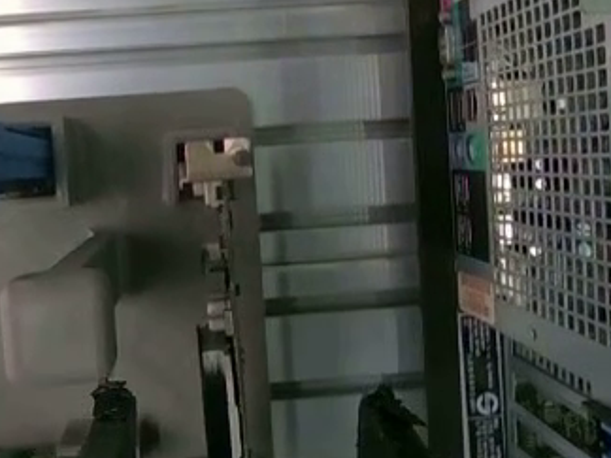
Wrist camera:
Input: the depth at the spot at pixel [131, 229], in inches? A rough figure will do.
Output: 13 inches.
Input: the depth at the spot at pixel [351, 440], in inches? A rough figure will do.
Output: 14 inches.
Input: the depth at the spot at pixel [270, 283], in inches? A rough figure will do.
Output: 14 inches.
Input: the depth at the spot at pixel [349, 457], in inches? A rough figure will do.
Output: 14 inches.
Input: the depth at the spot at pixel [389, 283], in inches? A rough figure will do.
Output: 14 inches.
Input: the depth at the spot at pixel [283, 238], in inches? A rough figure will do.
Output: 14 inches.
